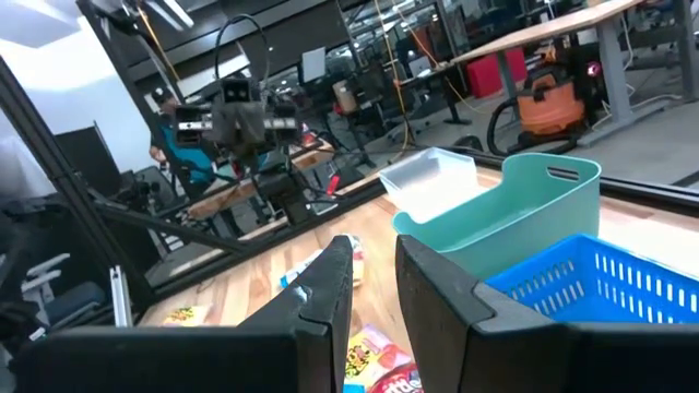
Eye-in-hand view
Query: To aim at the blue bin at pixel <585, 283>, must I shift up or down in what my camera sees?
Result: down
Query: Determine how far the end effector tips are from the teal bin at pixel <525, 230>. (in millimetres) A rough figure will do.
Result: 260
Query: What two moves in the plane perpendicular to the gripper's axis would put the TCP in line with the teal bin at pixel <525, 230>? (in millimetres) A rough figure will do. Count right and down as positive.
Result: 150, 87
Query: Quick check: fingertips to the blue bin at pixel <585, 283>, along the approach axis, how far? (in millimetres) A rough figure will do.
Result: 160
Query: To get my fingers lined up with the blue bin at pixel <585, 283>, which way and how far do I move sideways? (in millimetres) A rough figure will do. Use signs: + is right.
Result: 191
